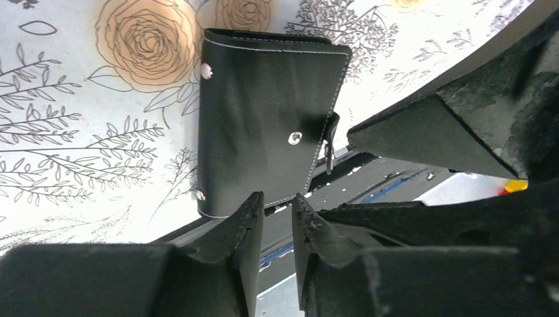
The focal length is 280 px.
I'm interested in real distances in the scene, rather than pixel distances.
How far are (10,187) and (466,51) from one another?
0.306 m

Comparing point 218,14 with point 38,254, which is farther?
point 218,14

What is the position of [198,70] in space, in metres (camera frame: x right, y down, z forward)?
(-0.038, -0.042, 0.130)

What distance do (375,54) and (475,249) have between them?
170 mm

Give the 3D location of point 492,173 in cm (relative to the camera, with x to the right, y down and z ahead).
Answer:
(9.3, 0.5, 12.3)

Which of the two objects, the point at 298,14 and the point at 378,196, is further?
the point at 378,196

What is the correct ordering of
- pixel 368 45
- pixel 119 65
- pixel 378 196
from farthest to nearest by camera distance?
pixel 378 196 > pixel 368 45 > pixel 119 65

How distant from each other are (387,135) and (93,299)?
0.420 feet

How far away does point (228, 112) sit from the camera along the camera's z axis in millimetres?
133

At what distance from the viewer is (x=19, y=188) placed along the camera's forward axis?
0.122 m

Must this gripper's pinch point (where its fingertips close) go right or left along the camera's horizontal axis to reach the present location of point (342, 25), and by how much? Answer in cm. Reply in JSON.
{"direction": "right", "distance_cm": 3.6}

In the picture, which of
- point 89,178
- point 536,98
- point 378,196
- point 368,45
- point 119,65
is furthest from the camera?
point 378,196

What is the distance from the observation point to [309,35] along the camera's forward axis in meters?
0.149

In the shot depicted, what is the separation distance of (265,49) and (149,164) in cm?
8.4

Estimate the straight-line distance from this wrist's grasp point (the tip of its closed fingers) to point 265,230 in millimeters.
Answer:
96

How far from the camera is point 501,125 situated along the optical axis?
0.340ft

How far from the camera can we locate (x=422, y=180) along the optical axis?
0.332m

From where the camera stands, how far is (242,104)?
5.24 inches

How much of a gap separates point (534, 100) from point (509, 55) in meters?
0.019

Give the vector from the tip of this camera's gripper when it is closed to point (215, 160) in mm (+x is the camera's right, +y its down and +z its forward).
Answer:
(-32, -19, -1)

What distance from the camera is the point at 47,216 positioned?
0.136 m

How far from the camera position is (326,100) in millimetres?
159

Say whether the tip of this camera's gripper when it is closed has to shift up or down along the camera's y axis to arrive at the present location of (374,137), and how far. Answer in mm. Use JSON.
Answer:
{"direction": "up", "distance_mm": 30}

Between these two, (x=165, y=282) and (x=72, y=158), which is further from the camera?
(x=72, y=158)

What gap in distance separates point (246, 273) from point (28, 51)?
10.6 centimetres

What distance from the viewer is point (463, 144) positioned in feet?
0.387

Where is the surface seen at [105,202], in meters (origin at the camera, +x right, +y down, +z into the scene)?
(-0.092, 0.021, 0.148)
